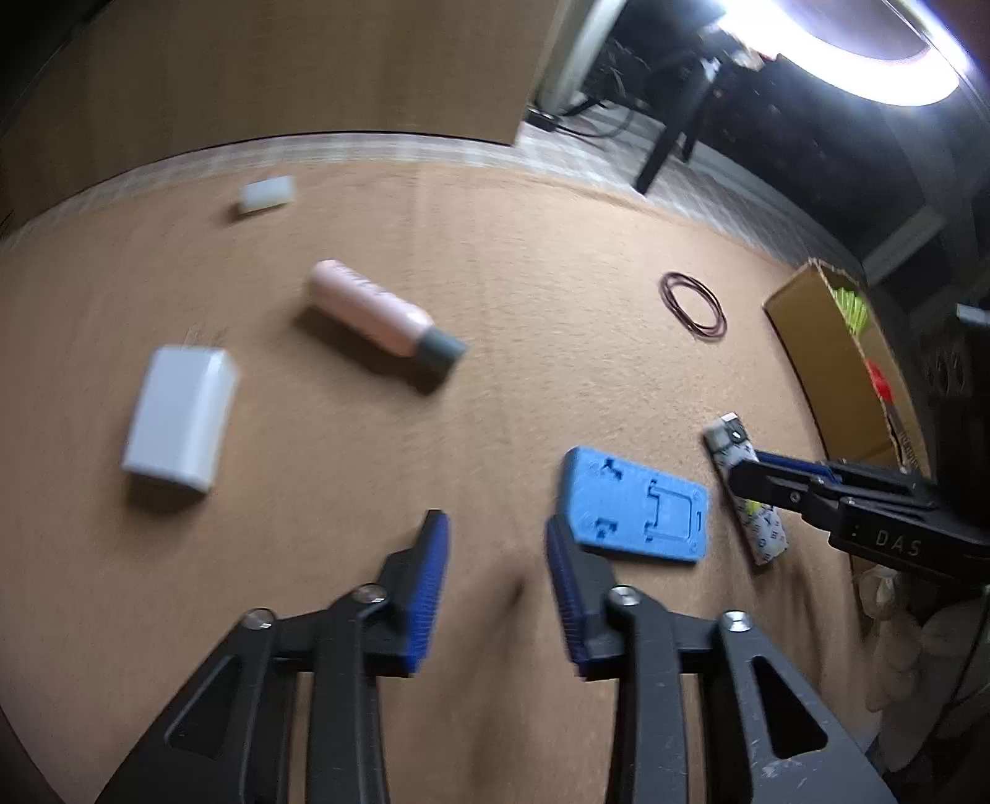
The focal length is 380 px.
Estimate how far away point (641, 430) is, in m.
0.167
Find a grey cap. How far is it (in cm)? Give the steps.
Position in the image: (440, 352)
Opposite edges: (420, 339), (455, 361)
Size in the image = sqrt((455 - 420)**2 + (361 - 339)**2) = 41 px
Physical size ~ 1.6 cm
Depth = focal length * physical size / size in the image = 380 * 1.6 / 41 = 14.8 cm
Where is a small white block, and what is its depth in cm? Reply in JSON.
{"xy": [268, 193], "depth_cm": 15.2}
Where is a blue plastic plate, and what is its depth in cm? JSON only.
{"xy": [638, 504], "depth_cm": 14.5}
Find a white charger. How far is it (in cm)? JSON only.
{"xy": [183, 427], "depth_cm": 9.3}
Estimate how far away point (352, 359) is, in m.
0.142
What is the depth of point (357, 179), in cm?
18.2
